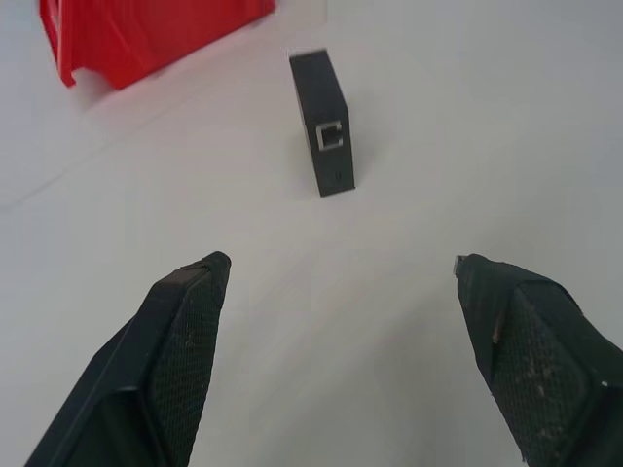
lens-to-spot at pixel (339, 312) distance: 0.146m
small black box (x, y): (325, 122)
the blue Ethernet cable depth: No blue Ethernet cable in this image
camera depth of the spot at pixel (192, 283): 0.078m
